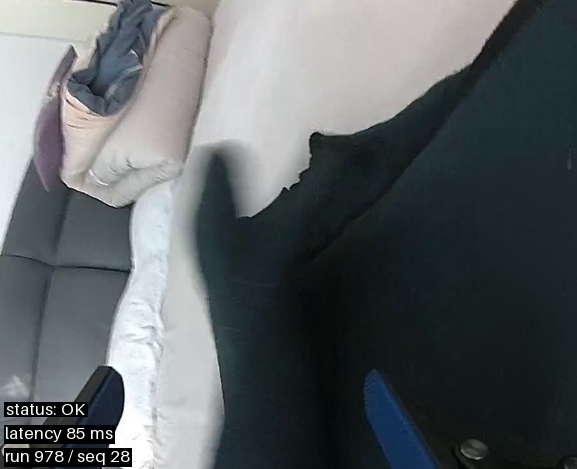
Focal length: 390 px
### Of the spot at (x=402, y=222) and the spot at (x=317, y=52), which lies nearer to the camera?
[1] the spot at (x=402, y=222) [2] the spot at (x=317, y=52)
[1]

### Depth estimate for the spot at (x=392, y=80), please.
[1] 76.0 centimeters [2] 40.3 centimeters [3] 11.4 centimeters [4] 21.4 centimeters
[4]

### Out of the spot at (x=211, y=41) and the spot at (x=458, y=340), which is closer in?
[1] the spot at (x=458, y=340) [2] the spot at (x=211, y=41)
[1]

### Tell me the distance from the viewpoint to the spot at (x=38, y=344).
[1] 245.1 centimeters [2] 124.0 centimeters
[2]

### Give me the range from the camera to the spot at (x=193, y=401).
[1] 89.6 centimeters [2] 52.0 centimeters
[2]

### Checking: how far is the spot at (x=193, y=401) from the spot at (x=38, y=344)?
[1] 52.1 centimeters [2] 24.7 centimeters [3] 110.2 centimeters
[3]

